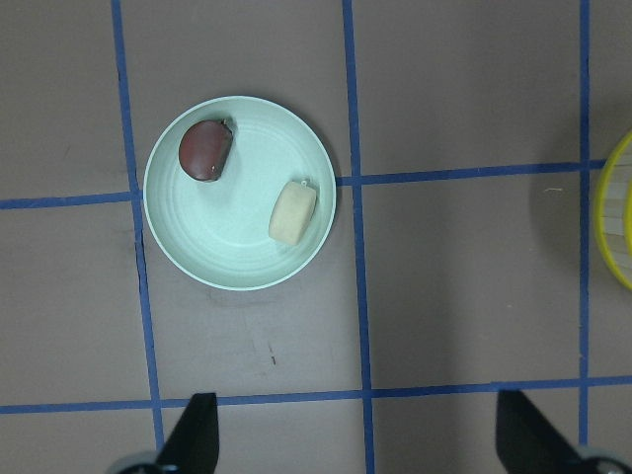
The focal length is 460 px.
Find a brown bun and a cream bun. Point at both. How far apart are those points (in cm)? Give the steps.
Brown bun: pixel (205, 150), depth ≈ 45.3 cm
Cream bun: pixel (293, 211), depth ≈ 45.6 cm
Offset across the image ≈ 10.6 cm
Depth offset = 45.6 - 45.3 = 0.3 cm
Total distance = sqrt(offset across the image^2 + depth offset^2) = sqrt(10.6^2 + 0.3^2) = 10.6 cm
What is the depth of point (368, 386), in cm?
51.6
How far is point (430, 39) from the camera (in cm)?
47.5
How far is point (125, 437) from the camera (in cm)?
53.0
